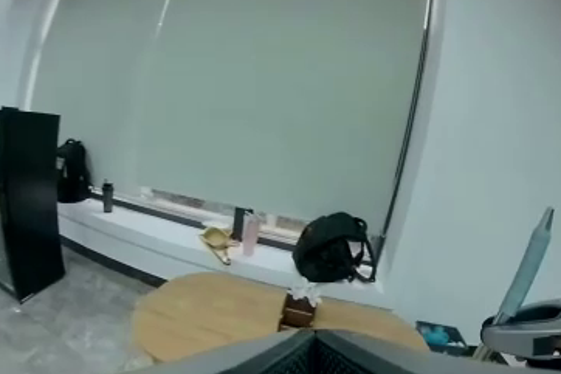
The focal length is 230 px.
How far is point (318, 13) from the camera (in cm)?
110.7
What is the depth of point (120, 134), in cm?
139.0
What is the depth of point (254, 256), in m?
1.346
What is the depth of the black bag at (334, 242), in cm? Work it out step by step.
Actual span ≈ 34.9 cm
Edge pixels: (334, 214), (334, 281)
Span in pixels = 281 - 214 = 67 px
Depth = focal length · actual span / span in pixels = 230 · 34.9 / 67 = 119.8 cm
